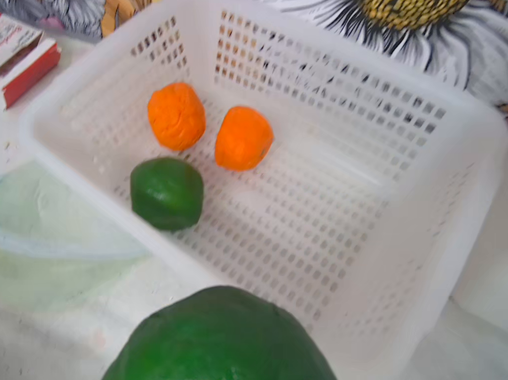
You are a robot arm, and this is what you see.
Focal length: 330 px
**0.6 meters of clearance, enough for the white basket?**
yes

**What is the depth value of the white basket in m?**
0.215 meters

